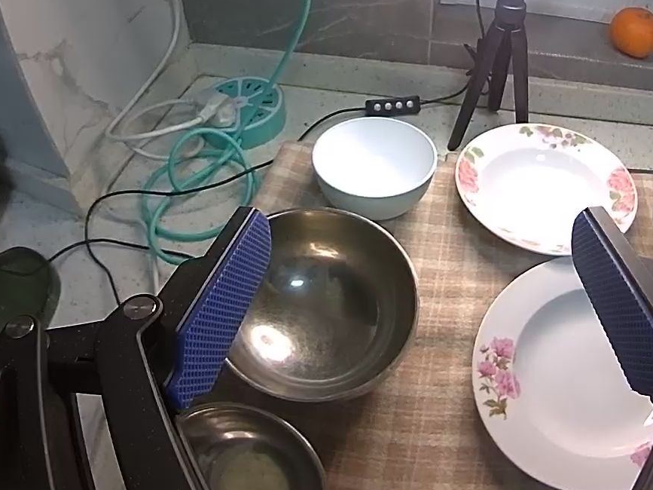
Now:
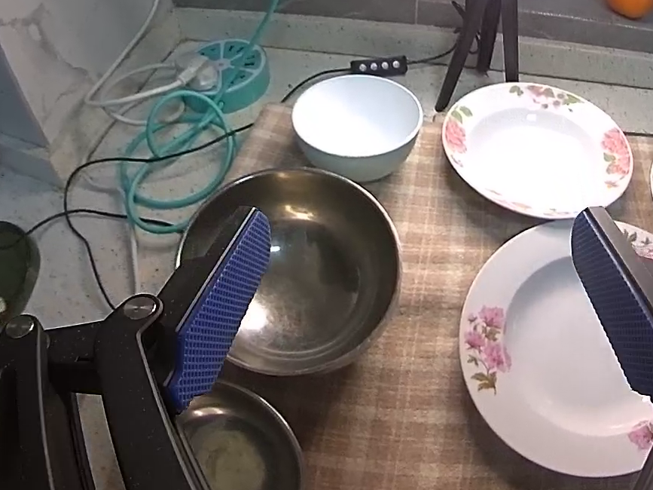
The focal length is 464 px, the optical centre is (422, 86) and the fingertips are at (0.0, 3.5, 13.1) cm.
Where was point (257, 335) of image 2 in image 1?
[281, 364]
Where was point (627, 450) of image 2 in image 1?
[629, 470]
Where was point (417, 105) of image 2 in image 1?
[430, 145]
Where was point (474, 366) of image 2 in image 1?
[486, 394]
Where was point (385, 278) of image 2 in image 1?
[403, 312]
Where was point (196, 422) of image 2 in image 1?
[223, 444]
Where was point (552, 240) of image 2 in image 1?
[560, 275]
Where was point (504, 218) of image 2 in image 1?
[514, 255]
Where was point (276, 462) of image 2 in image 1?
[299, 483]
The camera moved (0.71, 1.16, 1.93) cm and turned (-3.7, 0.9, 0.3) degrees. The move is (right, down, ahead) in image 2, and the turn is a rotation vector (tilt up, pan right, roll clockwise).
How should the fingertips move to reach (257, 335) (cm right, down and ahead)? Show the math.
Same point in image 1: (281, 364)
Lens distortion: too large to triangulate
Depth by eye ≈ 25.1 cm
Right of the camera ≈ -10.4 cm
Down from the camera ≈ 15.8 cm
From the fingertips = (right, down, depth) - fingertips = (-10.4, 15.8, 25.1) - (0.0, 3.5, 13.1) = (-10.4, 12.3, 12.0) cm
Between the fingers? no
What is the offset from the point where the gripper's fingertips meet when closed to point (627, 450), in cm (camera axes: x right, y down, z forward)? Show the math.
Same point in image 1: (629, 470)
Lens distortion: too large to triangulate
Depth by eye ≈ 20.3 cm
Right of the camera ≈ 12.9 cm
Down from the camera ≈ 22.9 cm
From the fingertips = (right, down, depth) - fingertips = (12.9, 22.9, 20.3) - (0.0, 3.5, 13.1) = (12.9, 19.4, 7.2) cm
Between the fingers? no
